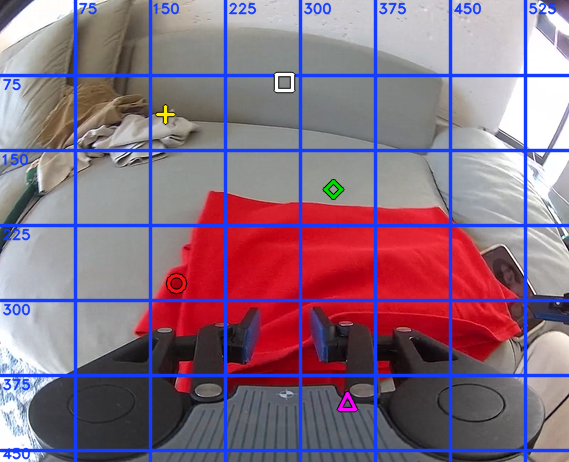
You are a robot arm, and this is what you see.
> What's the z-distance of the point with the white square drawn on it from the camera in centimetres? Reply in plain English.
The estimated depth of the point with the white square drawn on it from the camera is 55.1 cm.
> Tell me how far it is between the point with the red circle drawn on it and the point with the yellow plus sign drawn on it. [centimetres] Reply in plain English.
The 3D distance between the point with the red circle drawn on it and the point with the yellow plus sign drawn on it comes to 44.4 cm.
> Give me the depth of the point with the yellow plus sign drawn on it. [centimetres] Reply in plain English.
The camera sees the point with the yellow plus sign drawn on it at a depth of 47.9 cm.
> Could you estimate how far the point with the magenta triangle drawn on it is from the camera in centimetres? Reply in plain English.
The point with the magenta triangle drawn on it sits 5.5 cm from the camera.
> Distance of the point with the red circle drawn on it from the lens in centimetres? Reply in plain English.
The distance from the camera to the point with the red circle drawn on it is 22.8 cm.
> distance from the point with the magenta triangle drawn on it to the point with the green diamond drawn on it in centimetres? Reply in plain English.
Between the point with the magenta triangle drawn on it and the point with the green diamond drawn on it, the distance is 39.9 cm.
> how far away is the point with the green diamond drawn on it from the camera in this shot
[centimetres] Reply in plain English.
The depth of the point with the green diamond drawn on it is 42.6 cm.
